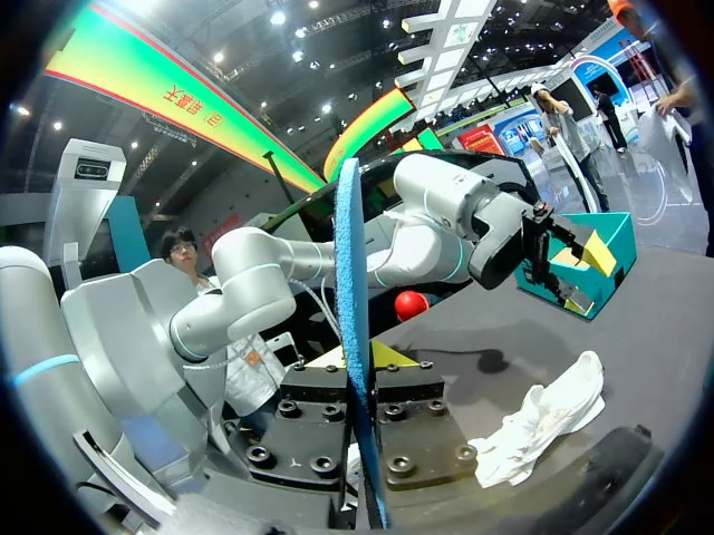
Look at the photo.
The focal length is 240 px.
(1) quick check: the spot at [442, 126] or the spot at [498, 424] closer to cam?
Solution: spot at [498, 424]
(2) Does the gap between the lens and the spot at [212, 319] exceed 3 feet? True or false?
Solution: false
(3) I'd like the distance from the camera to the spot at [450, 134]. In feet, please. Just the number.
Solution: 22.2
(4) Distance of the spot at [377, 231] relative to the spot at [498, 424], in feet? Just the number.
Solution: 7.6
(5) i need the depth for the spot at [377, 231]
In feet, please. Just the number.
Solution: 8.4
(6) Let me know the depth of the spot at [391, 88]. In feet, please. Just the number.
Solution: 19.8
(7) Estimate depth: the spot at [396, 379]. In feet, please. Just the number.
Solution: 0.3
